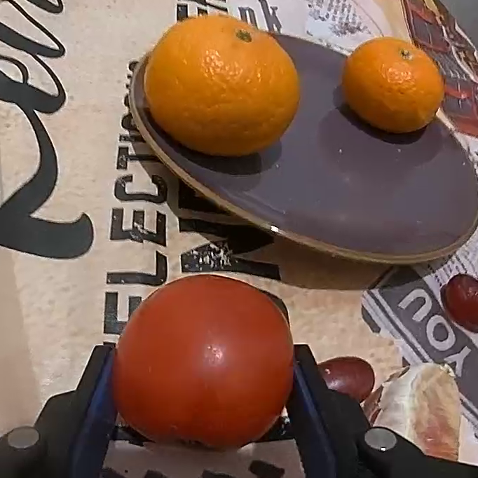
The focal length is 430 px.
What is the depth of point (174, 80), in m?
0.158
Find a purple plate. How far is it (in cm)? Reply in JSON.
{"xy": [344, 187], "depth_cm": 20.1}
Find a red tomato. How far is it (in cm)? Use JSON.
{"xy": [204, 359], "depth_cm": 9.4}
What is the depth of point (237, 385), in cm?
9.3
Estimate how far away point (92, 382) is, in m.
0.097
